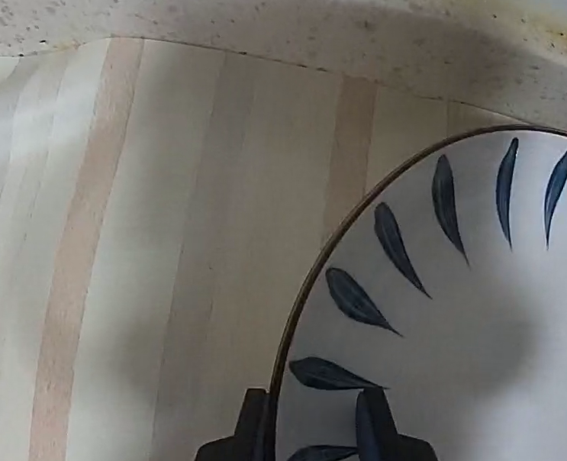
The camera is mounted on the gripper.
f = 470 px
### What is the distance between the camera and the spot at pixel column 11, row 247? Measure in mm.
Approximately 138 mm

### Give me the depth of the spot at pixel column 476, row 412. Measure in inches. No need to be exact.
Approximately 5 in

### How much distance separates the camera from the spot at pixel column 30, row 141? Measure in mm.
Approximately 148 mm

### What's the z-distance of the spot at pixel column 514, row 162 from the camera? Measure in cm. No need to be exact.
Approximately 14 cm

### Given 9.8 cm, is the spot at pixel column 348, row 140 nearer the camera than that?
No

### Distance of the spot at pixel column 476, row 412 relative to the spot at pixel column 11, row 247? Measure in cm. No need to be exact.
Approximately 16 cm

